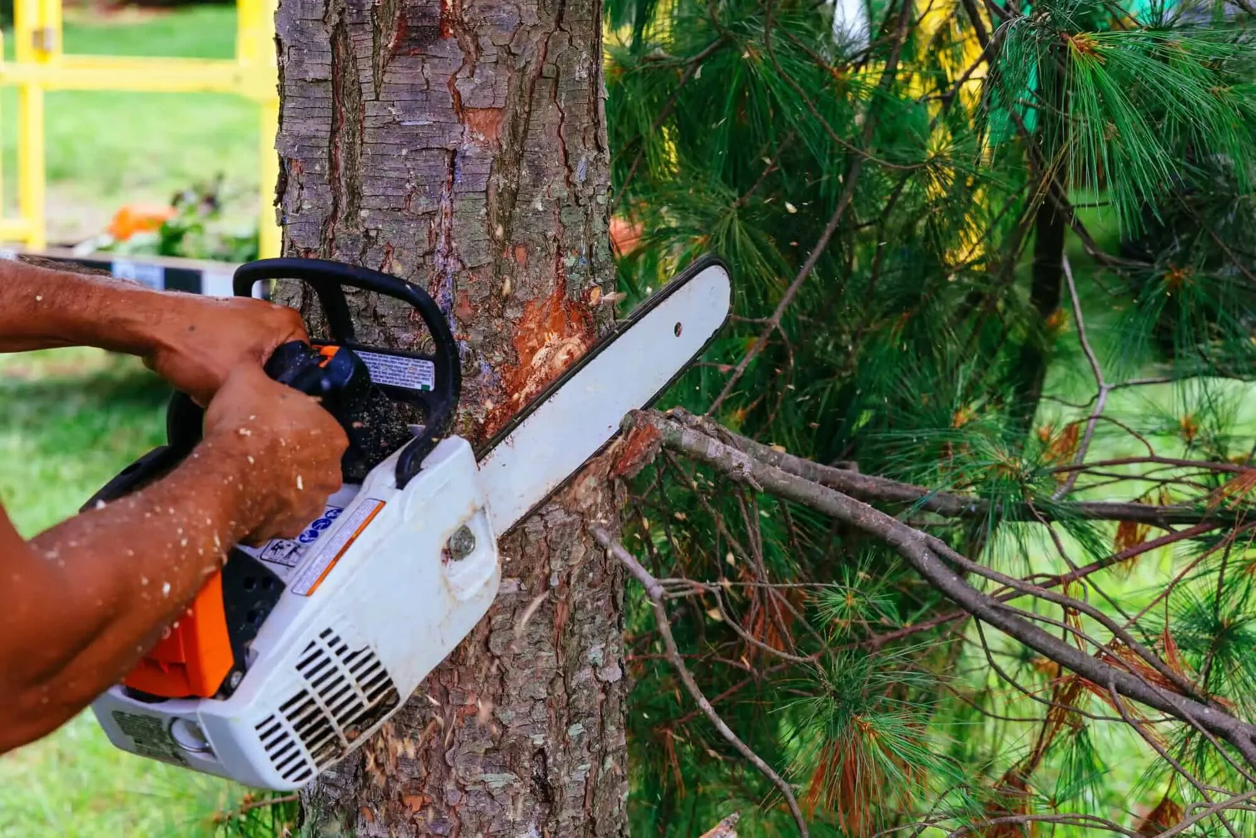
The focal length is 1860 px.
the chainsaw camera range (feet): 4.4
